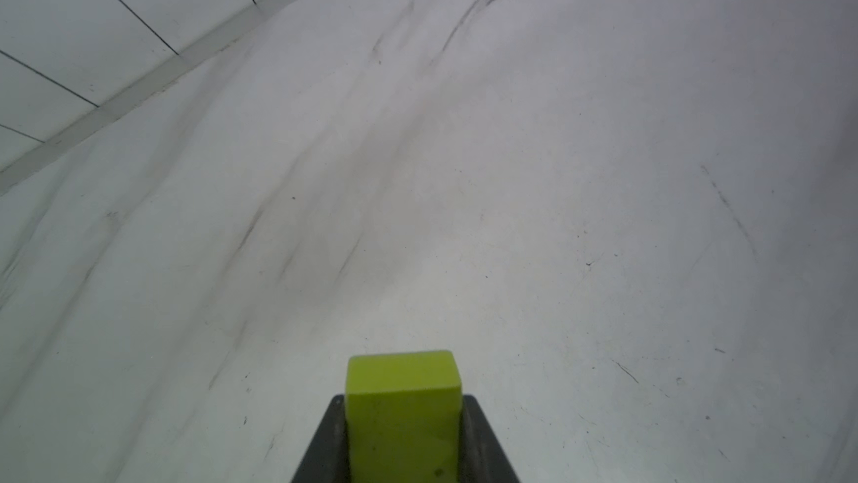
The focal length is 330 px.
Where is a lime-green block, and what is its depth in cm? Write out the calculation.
Pixel: (404, 389)
Opposite edges: (348, 434), (458, 434)
Size in pixels = 458 − 348 = 110 px
Physical size ≈ 2.6 cm
Distance = focal length × physical size ÷ size in pixels = 330 × 2.6 ÷ 110 = 7.8 cm
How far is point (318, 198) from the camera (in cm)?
21.9
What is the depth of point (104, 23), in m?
0.233
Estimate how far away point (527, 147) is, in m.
0.212
